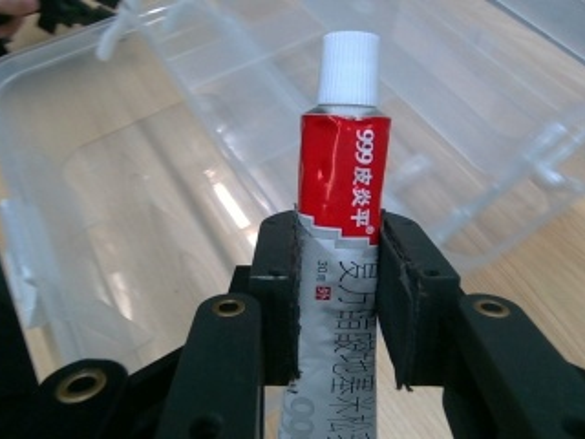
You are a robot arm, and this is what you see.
Q1. Could you tell me whether the white cap at column 350, row 64 would fit into a gap 24mm wide? Return a boolean.
A1. True

Q2. What is the Euclidean distance between the tube at column 340, row 238 and the white cap at column 350, row 64?
A2. Around 41mm.

Q3. the depth at the white cap at column 350, row 64?
A3. Around 94mm.

